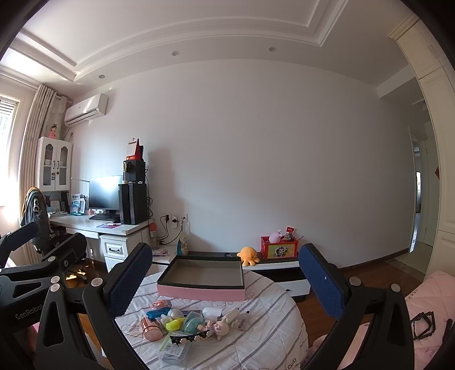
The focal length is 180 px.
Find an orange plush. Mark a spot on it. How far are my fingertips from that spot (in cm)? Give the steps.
Where the fingertips would meet: at (225, 243), depth ≈ 12.9 cm
Orange plush: at (248, 255), depth ≈ 141.3 cm
Ahead = object depth - fingertip depth = 141.3 - 12.9 = 128.4 cm
Right of the fingertips ≈ 20.3 cm
Down from the fingertips ≈ 47.0 cm
Distance = √(ahead² + right² + down²) = √(128.4² + 20.3² + 47.0²) = 138.2 cm
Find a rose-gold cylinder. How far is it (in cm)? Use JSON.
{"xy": [151, 329], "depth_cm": 28.6}
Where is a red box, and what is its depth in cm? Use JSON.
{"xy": [280, 249], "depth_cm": 148.7}
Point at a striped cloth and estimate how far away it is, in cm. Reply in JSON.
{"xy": [270, 336], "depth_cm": 30.7}
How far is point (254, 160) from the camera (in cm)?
170.4
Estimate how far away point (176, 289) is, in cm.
48.3
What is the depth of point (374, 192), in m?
1.64
